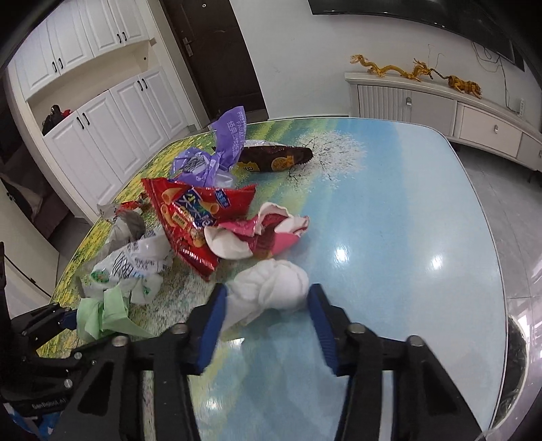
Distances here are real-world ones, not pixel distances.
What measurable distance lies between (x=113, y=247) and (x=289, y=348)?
20.7cm

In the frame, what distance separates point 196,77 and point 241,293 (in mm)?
2547

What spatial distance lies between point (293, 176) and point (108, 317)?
0.21 m

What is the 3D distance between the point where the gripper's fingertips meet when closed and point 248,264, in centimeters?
3.7

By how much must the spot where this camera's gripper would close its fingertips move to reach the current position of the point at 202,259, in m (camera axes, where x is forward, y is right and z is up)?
(0.014, -0.047, 0.020)

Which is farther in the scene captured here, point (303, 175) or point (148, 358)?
point (303, 175)

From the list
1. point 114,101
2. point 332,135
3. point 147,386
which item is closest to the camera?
point 147,386

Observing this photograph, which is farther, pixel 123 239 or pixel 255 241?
pixel 123 239

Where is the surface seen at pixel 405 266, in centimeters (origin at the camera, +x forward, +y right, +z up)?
(12.1, 9.6, -2.1)

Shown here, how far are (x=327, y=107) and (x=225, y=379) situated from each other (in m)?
1.50

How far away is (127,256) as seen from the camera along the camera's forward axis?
13.2 cm

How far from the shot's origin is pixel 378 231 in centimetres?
14.5

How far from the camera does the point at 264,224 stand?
140 millimetres

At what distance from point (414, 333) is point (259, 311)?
9.8 cm

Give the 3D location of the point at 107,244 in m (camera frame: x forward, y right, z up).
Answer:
(0.192, -0.188, -0.010)

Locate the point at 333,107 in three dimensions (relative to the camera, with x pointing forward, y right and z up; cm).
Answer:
(115.9, 44.6, 86.7)

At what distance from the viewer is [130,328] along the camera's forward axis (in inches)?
4.38

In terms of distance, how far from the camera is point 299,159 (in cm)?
21.2

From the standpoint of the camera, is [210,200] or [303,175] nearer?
[210,200]

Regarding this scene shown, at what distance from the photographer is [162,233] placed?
0.16 m

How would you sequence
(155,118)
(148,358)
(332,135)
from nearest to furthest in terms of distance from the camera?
(148,358) → (332,135) → (155,118)

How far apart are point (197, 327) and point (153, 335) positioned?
97 mm

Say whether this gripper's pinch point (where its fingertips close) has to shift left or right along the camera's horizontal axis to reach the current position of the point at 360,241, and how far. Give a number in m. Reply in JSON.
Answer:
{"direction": "right", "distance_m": 0.068}

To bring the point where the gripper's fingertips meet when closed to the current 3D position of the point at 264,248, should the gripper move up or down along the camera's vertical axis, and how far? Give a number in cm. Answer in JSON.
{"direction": "up", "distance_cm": 2.8}

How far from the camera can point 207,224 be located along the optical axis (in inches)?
5.94

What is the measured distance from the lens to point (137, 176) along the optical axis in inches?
15.18

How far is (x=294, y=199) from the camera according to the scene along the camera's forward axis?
0.19 m
